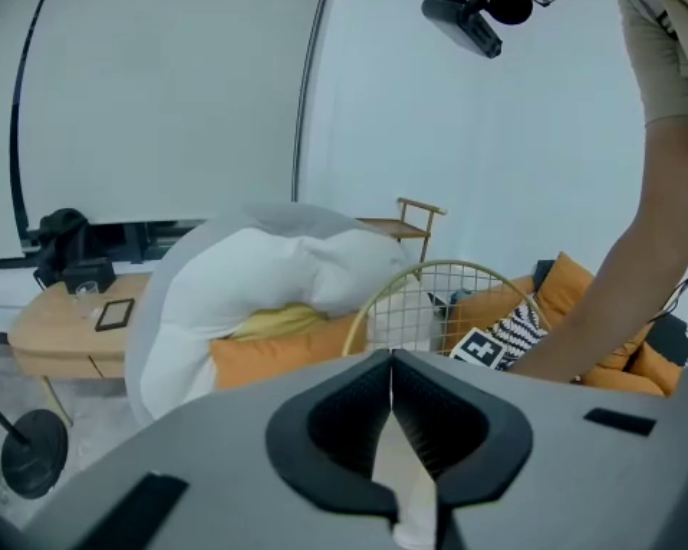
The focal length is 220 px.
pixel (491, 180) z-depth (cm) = 107.0
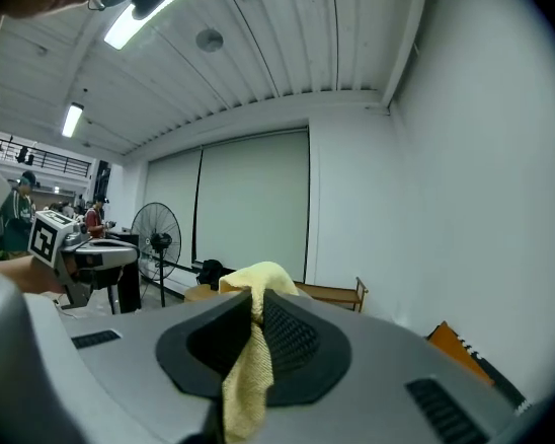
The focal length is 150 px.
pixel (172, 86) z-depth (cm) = 125.4
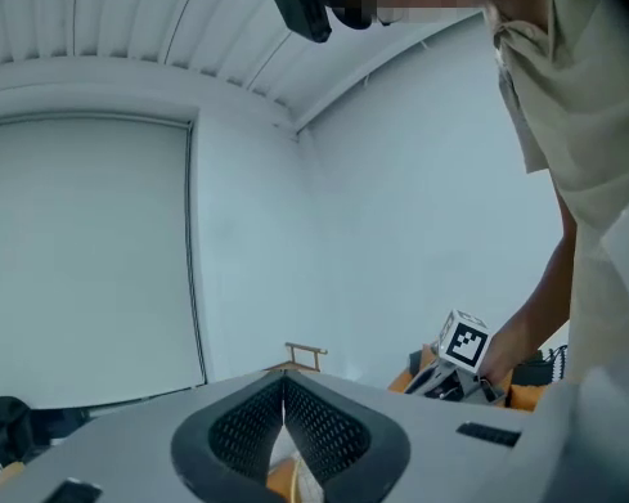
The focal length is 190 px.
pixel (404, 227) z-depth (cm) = 134.0
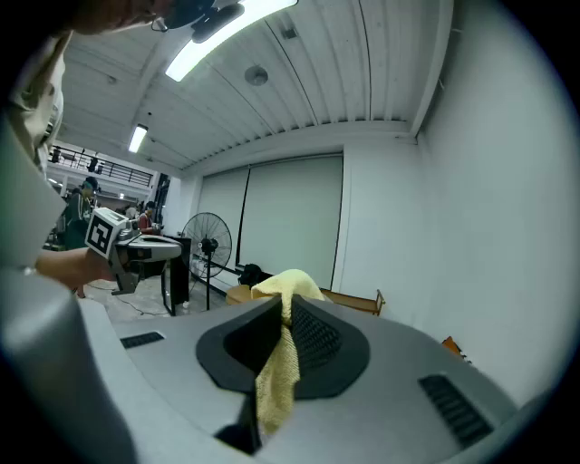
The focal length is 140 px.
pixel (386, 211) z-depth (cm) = 136.5
